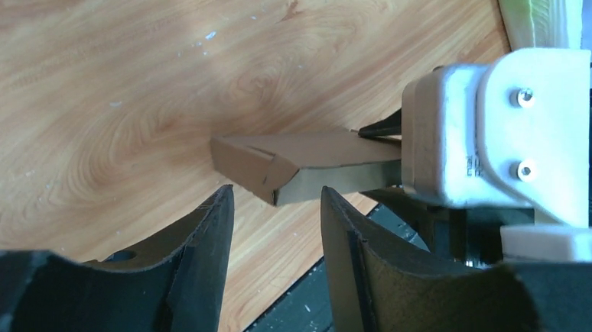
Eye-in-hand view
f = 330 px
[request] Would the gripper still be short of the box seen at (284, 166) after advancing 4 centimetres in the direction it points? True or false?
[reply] false
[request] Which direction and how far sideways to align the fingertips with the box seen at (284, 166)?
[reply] right 0.4 centimetres
